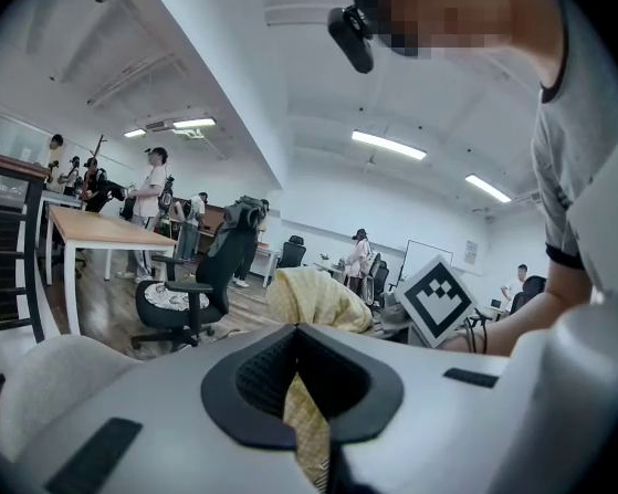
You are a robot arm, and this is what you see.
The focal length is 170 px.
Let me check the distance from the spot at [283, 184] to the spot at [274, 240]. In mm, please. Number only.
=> 1222
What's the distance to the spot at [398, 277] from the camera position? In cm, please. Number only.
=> 330
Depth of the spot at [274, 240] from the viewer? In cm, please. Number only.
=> 354
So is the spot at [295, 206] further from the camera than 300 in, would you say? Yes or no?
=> No
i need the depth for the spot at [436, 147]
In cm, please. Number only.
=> 237
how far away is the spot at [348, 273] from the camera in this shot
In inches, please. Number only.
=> 108
